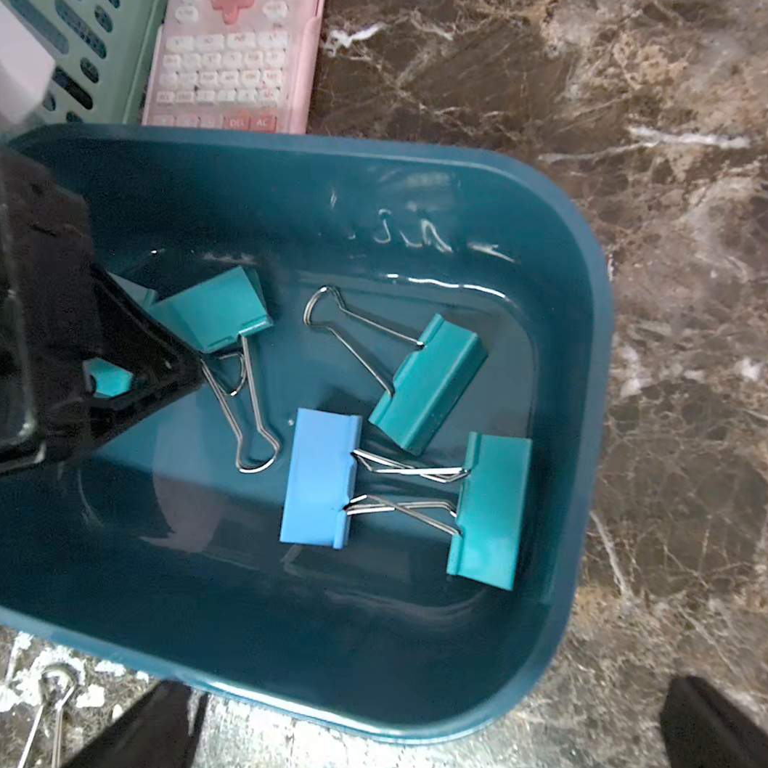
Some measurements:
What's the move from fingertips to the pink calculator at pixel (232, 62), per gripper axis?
9.0 cm to the left / 12.9 cm up / 20.9 cm forward
